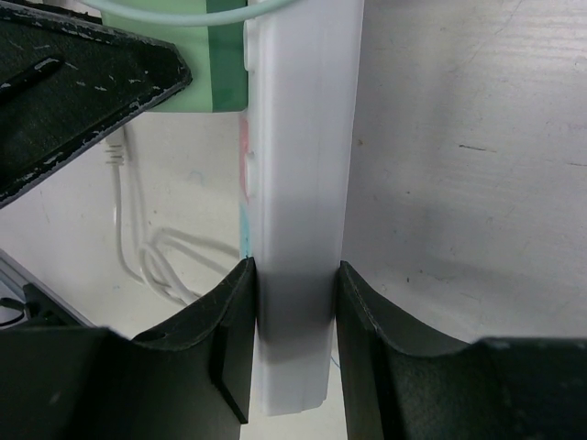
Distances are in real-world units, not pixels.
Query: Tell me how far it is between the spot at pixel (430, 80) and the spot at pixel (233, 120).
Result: ~0.111 m
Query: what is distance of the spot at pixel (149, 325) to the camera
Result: ~0.340 m
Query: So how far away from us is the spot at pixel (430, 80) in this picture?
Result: ~0.139 m
